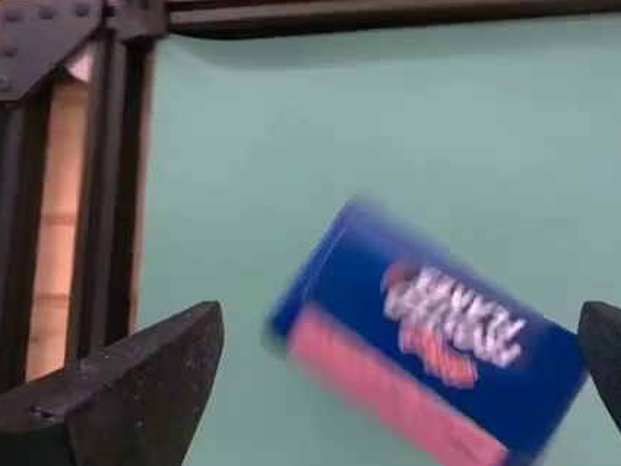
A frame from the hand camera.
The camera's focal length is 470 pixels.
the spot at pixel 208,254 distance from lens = 0.243 m
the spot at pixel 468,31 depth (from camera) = 0.236 m
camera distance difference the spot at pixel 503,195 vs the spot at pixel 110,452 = 0.150 m
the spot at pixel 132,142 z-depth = 0.256 m
